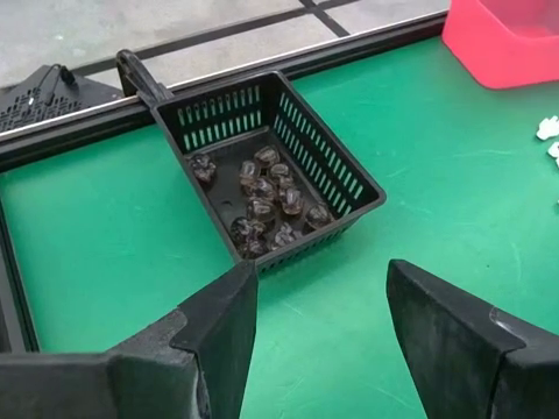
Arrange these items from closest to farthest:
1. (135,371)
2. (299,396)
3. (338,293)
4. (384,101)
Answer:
1. (135,371)
2. (299,396)
3. (338,293)
4. (384,101)

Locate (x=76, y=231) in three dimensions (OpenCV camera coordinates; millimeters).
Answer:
(-156, 17, 292)

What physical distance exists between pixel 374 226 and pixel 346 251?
36 millimetres

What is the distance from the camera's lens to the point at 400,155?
14.16 inches

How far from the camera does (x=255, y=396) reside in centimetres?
22.9

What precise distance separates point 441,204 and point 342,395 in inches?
7.29

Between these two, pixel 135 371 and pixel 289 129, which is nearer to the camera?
pixel 135 371

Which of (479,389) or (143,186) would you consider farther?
(143,186)

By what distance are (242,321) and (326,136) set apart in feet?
0.72

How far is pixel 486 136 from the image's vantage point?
0.39m

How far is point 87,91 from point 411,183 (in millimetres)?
735

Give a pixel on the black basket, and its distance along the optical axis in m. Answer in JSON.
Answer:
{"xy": [266, 163], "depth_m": 0.327}

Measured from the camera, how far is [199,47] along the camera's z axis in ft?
5.26

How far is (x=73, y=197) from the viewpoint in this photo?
310mm

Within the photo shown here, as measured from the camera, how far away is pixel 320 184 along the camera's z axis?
12.14 inches

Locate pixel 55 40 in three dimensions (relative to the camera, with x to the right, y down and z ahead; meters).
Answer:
(-0.915, -0.692, 1.551)

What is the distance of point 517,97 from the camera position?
0.43m

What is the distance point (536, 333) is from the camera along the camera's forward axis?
6.2 cm
